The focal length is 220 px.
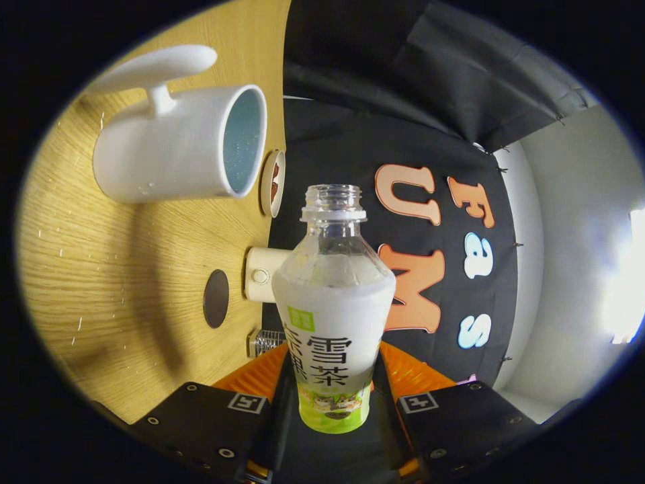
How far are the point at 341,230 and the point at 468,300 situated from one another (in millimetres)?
999

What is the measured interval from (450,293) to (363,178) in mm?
649

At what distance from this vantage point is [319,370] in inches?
3.61

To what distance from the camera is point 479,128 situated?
91.9 centimetres

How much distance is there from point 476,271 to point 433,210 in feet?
1.300

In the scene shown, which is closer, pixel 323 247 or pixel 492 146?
pixel 323 247

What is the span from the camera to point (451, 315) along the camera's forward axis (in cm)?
75.9

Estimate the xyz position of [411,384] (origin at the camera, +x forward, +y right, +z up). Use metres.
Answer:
(0.076, 0.041, -0.076)

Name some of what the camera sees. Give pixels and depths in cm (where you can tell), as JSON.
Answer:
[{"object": "button", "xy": [259, 273], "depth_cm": 41.7}, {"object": "white cup", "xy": [175, 145]}, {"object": "small round patterned disc", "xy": [273, 182]}, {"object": "wooden table", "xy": [101, 281]}, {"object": "bottle", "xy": [332, 296], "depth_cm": 7.9}, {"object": "dark round coaster", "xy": [216, 298]}]

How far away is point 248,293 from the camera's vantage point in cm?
41.6

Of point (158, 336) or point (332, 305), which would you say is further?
point (158, 336)

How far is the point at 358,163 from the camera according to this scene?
0.848 meters

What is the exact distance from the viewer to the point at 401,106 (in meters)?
0.840

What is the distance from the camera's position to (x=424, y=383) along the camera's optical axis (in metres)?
0.074

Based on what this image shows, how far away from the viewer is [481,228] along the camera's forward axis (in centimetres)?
91.6

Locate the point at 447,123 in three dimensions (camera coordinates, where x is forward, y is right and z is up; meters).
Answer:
(0.913, 0.683, 0.778)

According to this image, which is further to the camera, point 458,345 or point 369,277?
point 458,345

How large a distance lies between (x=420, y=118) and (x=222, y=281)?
1.210m
